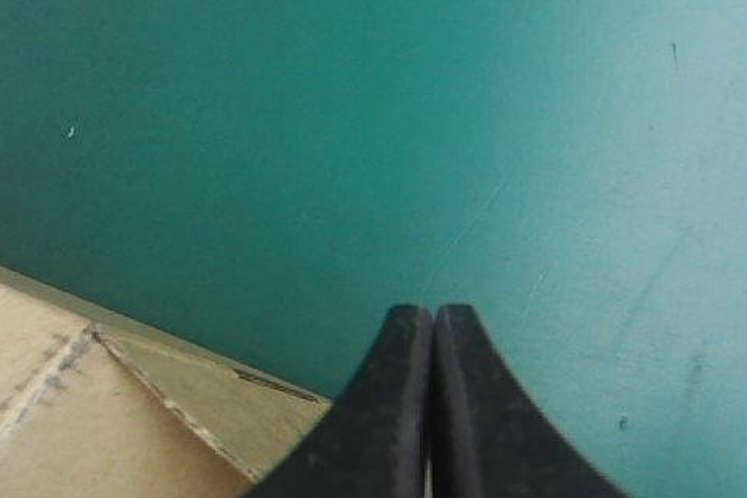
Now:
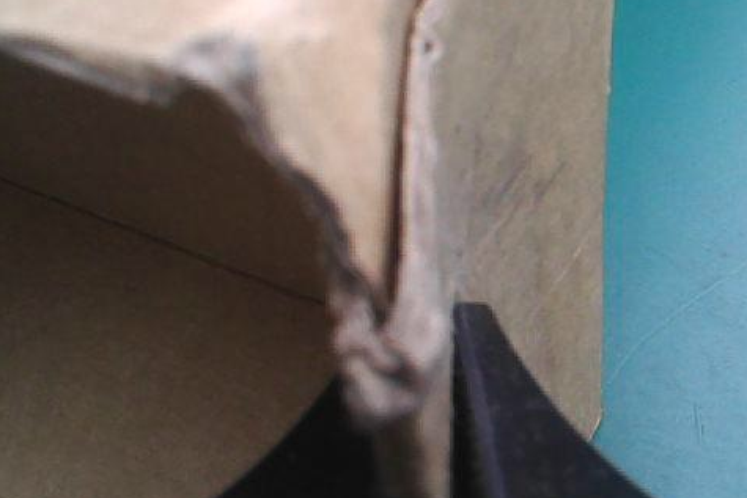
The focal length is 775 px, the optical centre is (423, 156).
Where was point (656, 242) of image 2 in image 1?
[414, 234]
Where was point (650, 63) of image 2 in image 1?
[390, 100]
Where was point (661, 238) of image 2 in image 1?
[416, 230]
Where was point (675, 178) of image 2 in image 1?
[418, 184]
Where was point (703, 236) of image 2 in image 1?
[441, 221]
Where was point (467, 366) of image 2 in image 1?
on the gripper
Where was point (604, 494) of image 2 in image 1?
on the gripper
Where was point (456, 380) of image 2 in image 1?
on the gripper
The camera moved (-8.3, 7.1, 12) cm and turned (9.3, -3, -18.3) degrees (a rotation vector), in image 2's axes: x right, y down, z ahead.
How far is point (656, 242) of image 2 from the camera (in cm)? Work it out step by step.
Match in image 1: (414, 234)
Lens distortion: small
With the camera's turn undone = (414, 234) rotated by (-9.3, 3, 18.3) degrees = (409, 362)
Shift in x = 409 - 656 = -247 px
Pixels from centre = 409 - 423 = -14 px
Depth = (focal length * move right - pixels from centre * move ahead) / shift = (775 * (-8.3) - (-14) * 12) / (-247) = (-6432.5 - (-168)) / (-247) = -6264.5 / (-247) = 25.4 cm
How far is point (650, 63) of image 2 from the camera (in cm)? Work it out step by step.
Match in image 1: (390, 100)
Lens distortion: small
With the camera's turn undone = (390, 100) rotated by (-9.3, 3, 18.3) degrees = (429, 223)
Shift in x = 429 - 650 = -221 px
Pixels from centre = 429 - 423 = 6 px
Depth = (focal length * move right - pixels from centre * move ahead) / shift = (775 * (-8.3) - 6 * 12) / (-221) = (-6432.5 - 72) / (-221) = -6504.5 / (-221) = 29.4 cm
